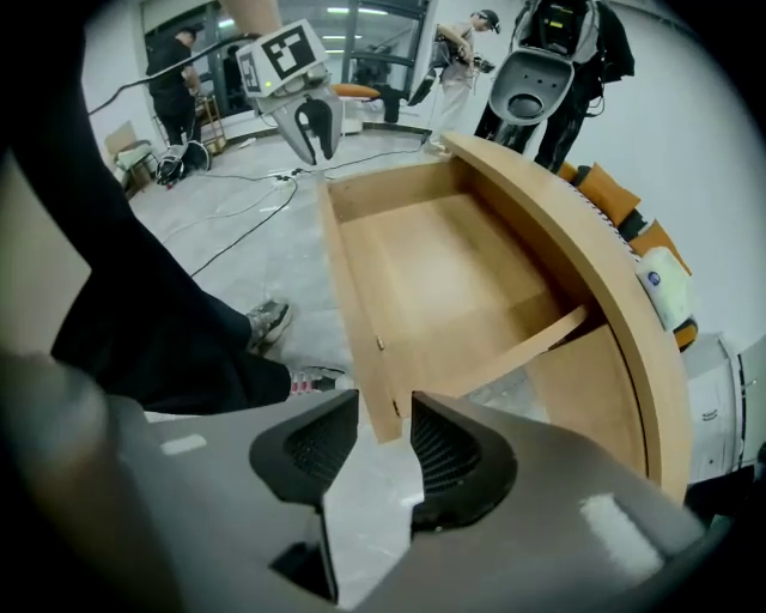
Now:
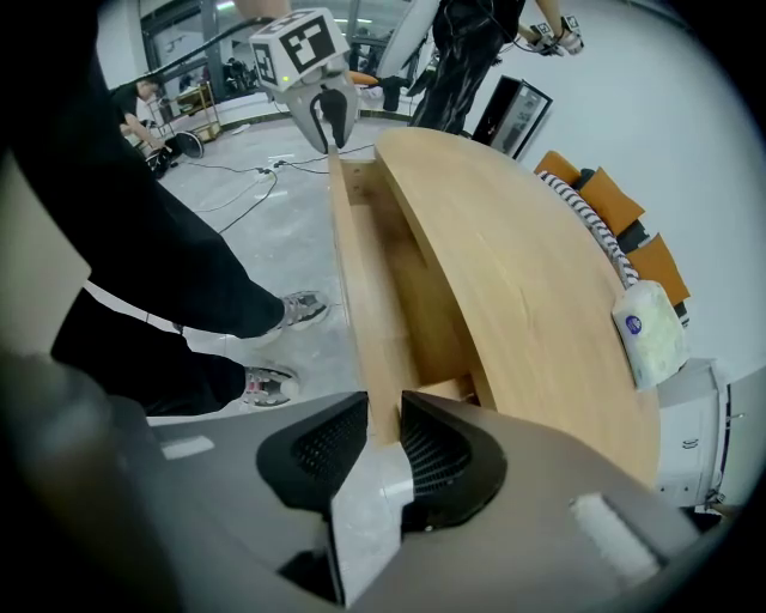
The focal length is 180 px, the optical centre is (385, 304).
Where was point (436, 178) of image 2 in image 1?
[510, 169]
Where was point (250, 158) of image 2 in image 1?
[263, 168]
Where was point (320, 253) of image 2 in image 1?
hidden
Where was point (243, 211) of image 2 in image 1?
[266, 215]
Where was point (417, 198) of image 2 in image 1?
[513, 179]
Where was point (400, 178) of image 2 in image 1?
[492, 165]
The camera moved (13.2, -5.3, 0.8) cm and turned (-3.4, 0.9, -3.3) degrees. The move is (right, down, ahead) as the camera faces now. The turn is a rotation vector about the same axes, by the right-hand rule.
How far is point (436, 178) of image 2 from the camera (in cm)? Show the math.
Same point in image 1: (510, 169)
Lens distortion: too large to triangulate
Depth by eye: about 17.9 cm
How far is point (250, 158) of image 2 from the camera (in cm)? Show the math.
Same point in image 1: (263, 168)
Lens distortion: too large to triangulate
Depth by eye: about 90.9 cm
